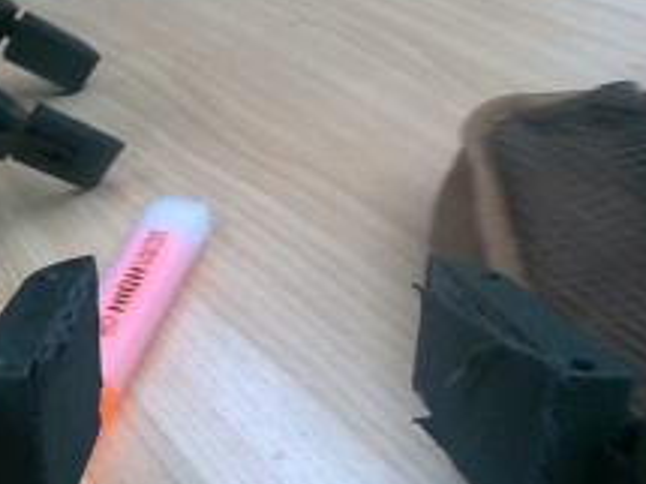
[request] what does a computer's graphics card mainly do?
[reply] it handles the work of drawing images and video for the screen.
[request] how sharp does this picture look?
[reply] it's fairly soft and a bit blurry, with not much fine detail.
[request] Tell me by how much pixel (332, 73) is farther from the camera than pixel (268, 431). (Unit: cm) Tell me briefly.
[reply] Pixel (332, 73) is 14.0 centimeters farther back.
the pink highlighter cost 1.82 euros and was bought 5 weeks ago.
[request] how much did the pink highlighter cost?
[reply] the pink highlighter cost 1.82 euros.
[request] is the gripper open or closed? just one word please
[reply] open
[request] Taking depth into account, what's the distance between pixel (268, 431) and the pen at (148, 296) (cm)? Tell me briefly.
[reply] Close to 5.8 centimeters.
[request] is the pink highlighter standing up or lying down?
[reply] lying down on the table
